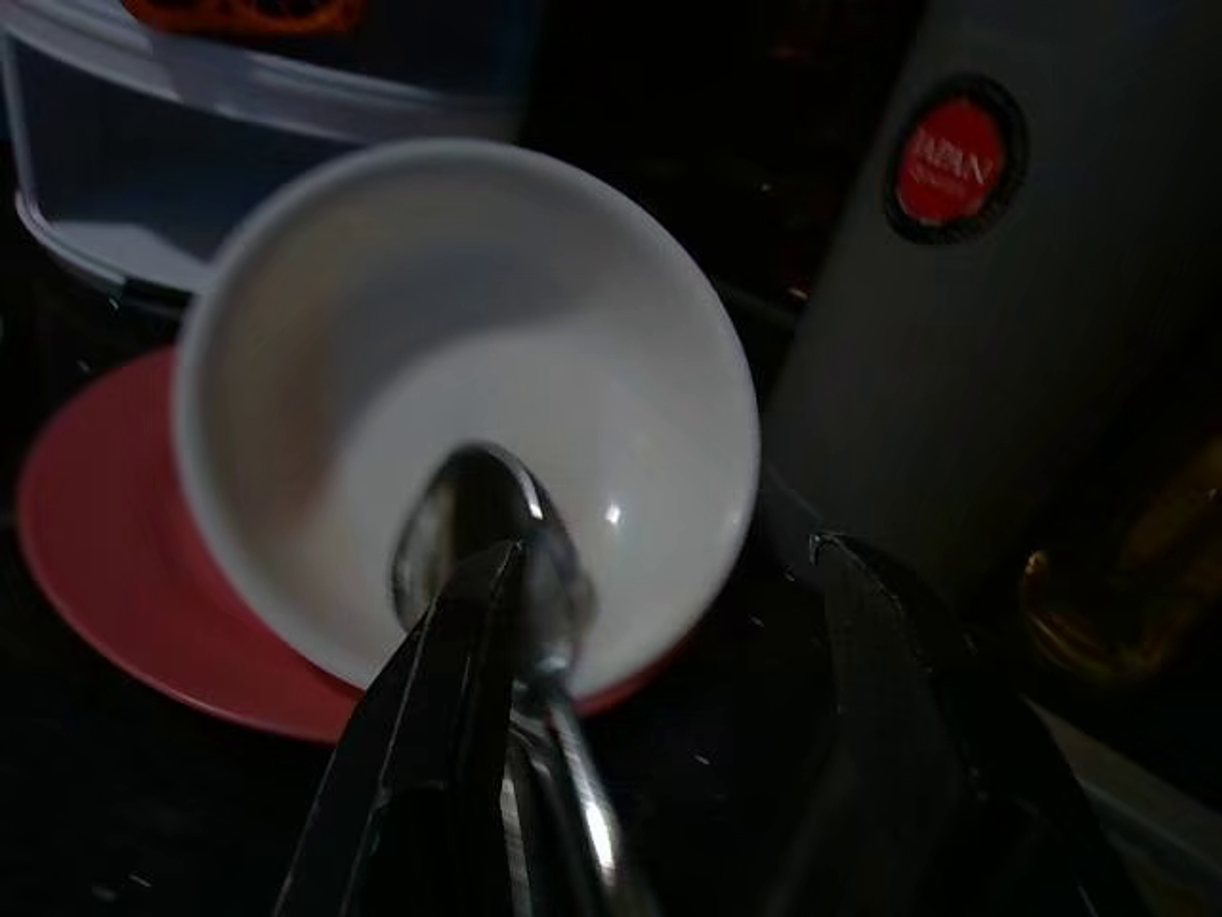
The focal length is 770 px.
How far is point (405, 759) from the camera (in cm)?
6.9
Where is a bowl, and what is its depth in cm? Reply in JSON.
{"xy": [478, 363], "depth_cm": 23.2}
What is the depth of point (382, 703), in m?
0.077
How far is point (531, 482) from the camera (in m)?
0.223
